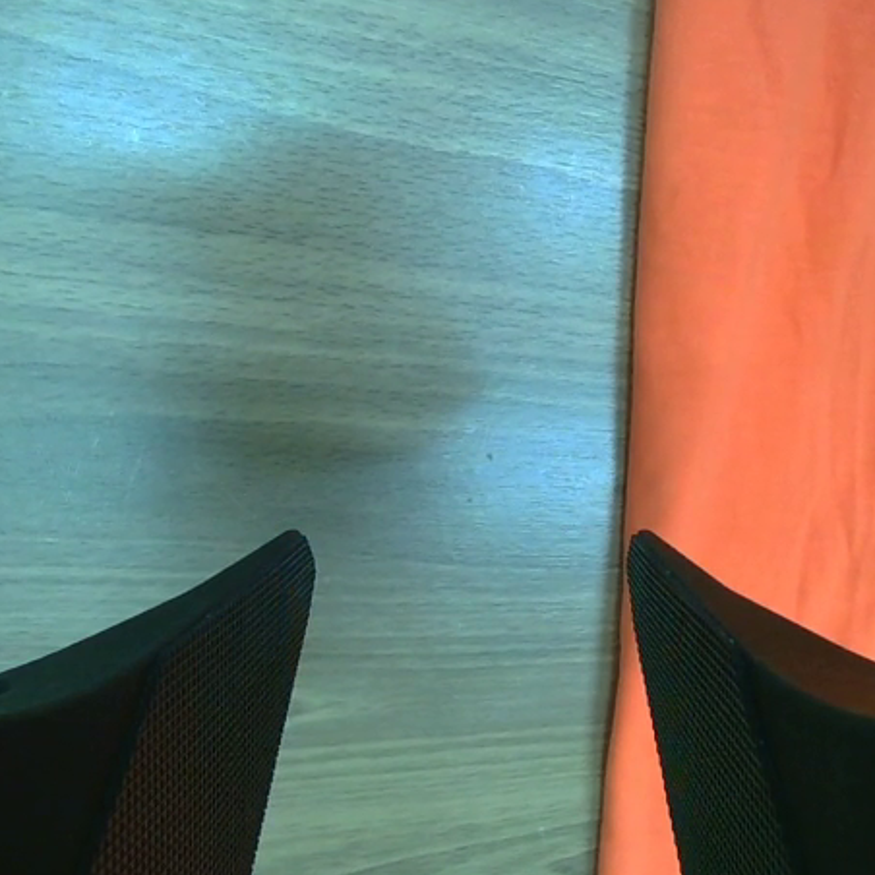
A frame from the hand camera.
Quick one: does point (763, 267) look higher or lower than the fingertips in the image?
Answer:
higher
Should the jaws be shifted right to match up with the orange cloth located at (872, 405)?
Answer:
yep
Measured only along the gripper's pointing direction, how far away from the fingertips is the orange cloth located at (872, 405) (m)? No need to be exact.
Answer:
approximately 0.08 metres
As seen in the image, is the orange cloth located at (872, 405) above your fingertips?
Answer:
yep
